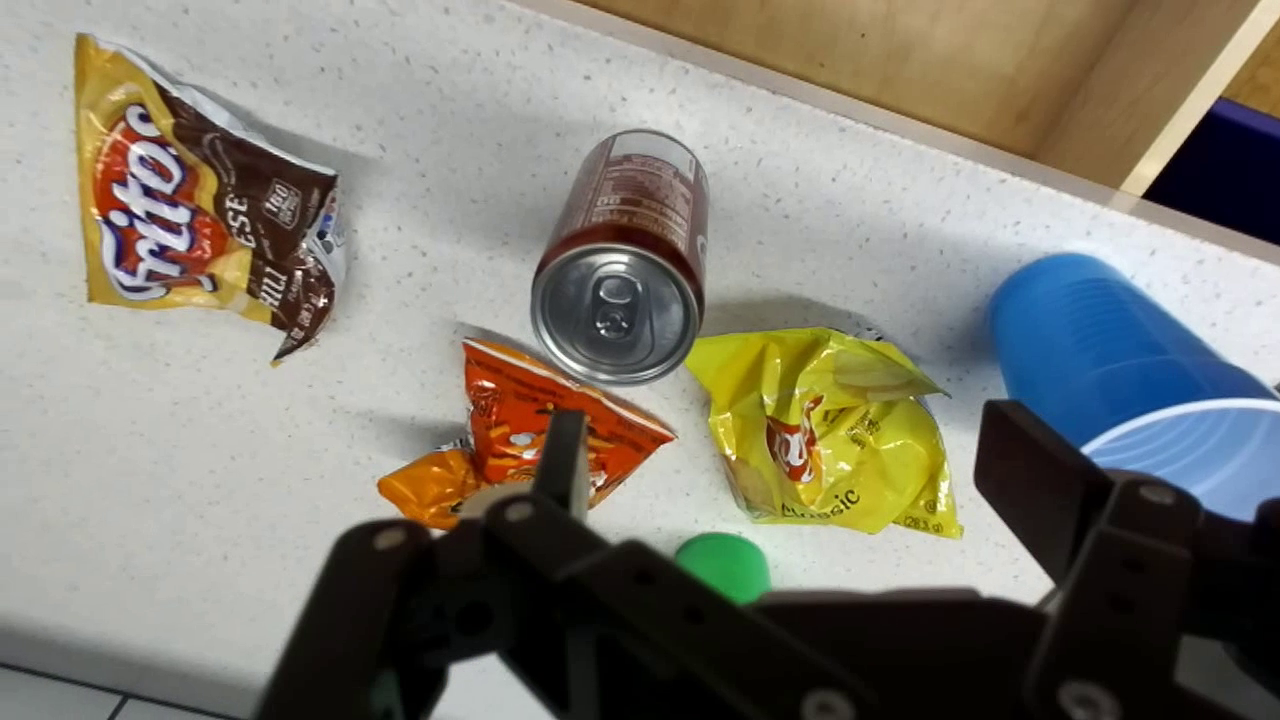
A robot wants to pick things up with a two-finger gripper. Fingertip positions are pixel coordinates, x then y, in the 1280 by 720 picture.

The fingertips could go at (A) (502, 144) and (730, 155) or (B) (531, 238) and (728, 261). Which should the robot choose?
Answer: B

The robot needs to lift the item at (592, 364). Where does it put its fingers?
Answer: [[516, 246], [733, 295]]

